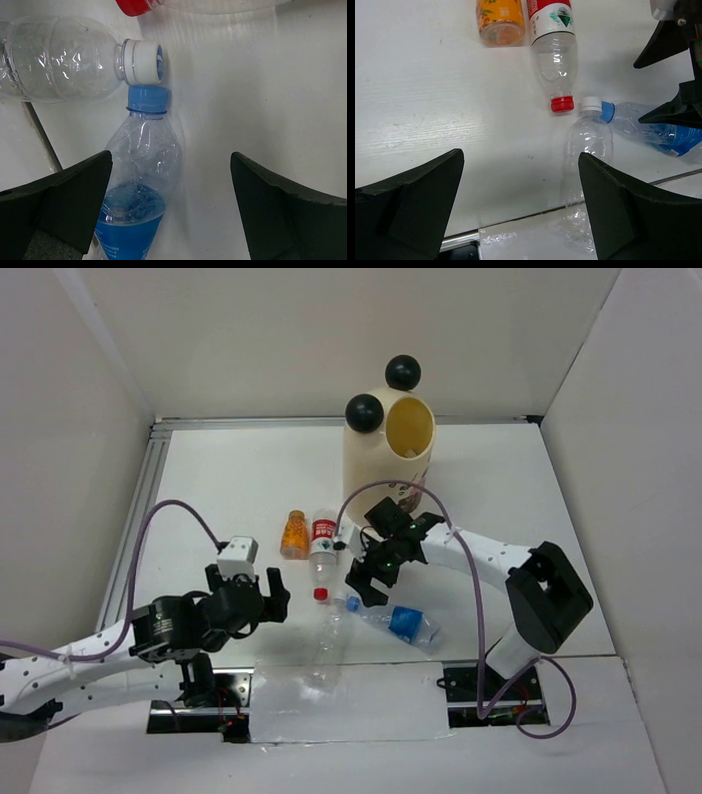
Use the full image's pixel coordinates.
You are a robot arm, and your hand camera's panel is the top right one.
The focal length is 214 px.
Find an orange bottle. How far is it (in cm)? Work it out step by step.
Pixel: (500, 20)
Opposite edges: (477, 23), (524, 23)
Size in the image = 524 - 477 = 47 px
Actual size: about 6.1 cm
Distance = focal length * actual size / size in the image = 214 * 6.1 / 47 = 27.8 cm
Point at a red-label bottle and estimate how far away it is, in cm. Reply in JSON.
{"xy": [552, 48], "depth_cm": 28.1}
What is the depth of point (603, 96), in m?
0.353
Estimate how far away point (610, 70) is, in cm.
36.0
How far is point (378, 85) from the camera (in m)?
0.279
